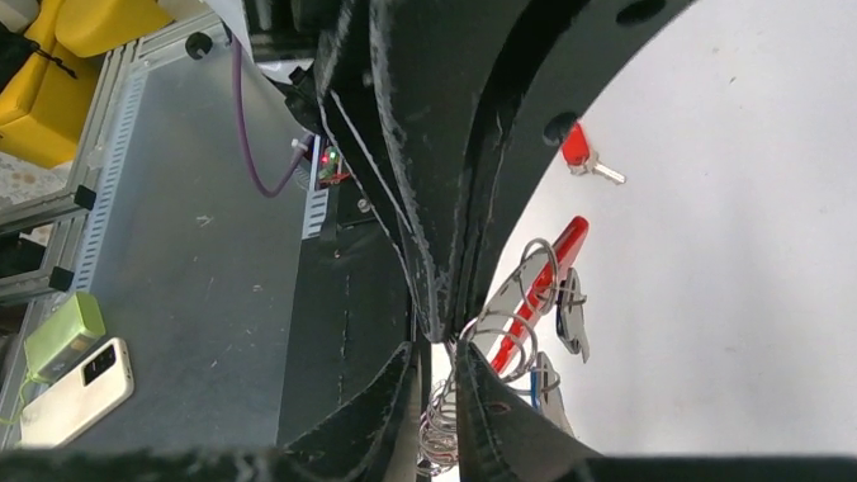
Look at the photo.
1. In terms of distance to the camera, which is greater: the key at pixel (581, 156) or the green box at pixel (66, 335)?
the green box
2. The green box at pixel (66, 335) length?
10.7 centimetres
